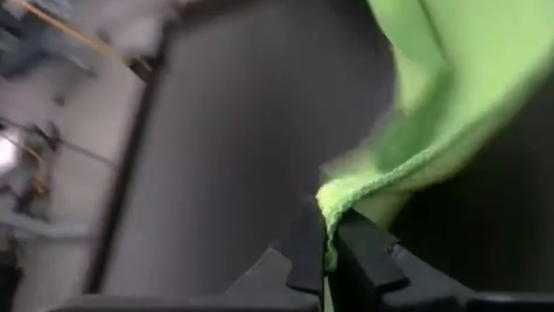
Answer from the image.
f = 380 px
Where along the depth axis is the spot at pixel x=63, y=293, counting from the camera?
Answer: approx. 203.8 centimeters
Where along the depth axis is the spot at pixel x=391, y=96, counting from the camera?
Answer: approx. 46.6 centimeters
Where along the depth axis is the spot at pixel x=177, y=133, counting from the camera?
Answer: approx. 66.9 centimeters
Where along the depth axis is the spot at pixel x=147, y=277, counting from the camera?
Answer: approx. 53.7 centimeters
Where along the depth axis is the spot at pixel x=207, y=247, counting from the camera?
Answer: approx. 50.6 centimeters
